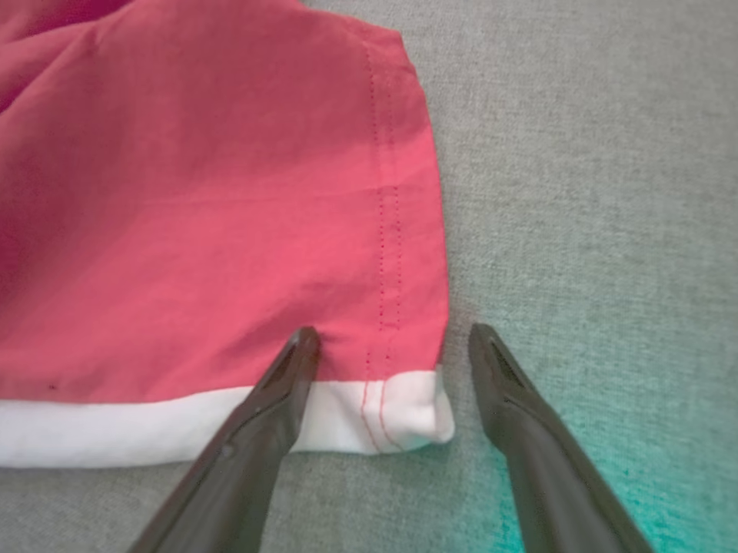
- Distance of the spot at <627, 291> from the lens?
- 9.4cm
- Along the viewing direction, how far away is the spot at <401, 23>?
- 17.2cm
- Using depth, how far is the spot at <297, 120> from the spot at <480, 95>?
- 6.6cm
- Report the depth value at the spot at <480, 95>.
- 13.8cm
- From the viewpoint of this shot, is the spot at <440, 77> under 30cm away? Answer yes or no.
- yes
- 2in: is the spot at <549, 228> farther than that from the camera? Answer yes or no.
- yes
